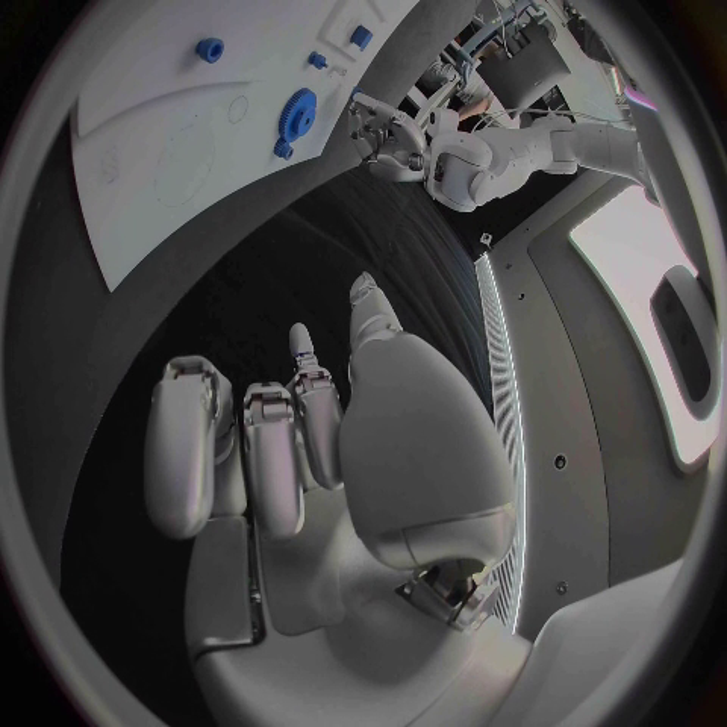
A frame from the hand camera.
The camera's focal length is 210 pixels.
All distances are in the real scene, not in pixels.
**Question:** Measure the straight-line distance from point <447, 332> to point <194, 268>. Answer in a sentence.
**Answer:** I get 120.1 cm.

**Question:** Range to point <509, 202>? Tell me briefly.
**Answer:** Roughly 209.5 cm from the viewpoint.

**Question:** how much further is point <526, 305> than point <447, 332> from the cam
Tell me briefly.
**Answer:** Approximately 50.7 cm.

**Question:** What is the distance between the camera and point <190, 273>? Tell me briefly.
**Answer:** Roughly 21.2 cm.

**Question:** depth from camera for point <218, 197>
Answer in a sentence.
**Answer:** Point <218, 197> sits about 17.3 cm away.

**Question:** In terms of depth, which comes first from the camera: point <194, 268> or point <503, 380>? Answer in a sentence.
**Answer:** It looks like point <194, 268> is nearer.

